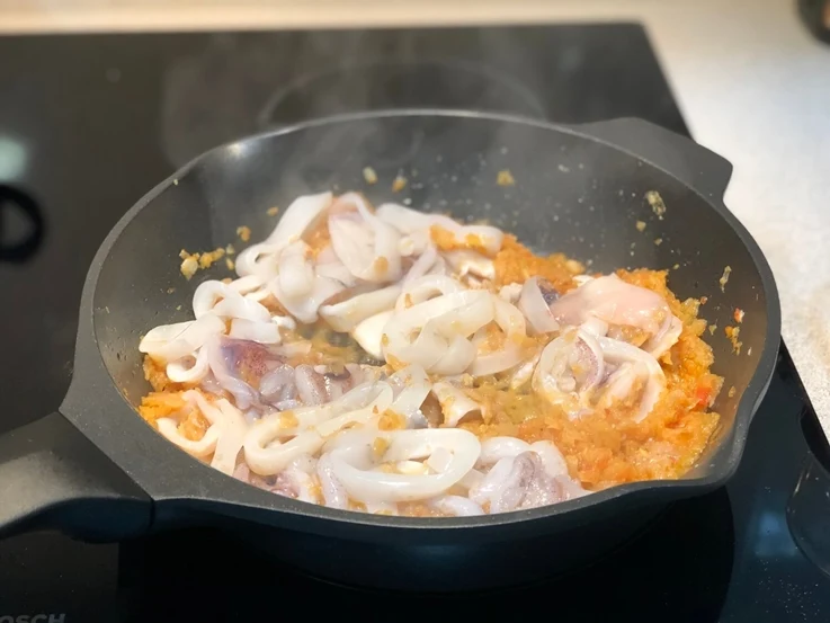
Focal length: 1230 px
- the pan rim depth estimate: 16 in.
- real-world larger the calamari piece at (403, 450)/the pan rim: The pan rim.
- the calamari piece at (403, 450) distance from lens: 19 in.
